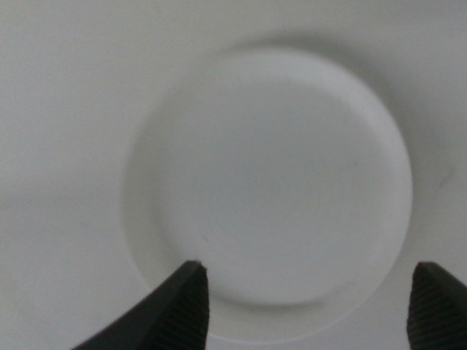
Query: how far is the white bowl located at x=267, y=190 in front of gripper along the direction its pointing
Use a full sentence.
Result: Projected onto the approach axis, the distance from the fingertips to the white bowl located at x=267, y=190 comes to 0.165 metres.
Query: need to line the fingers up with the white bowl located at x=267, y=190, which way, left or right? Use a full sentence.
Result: The side of the gripper that the white bowl located at x=267, y=190 is on is the left.
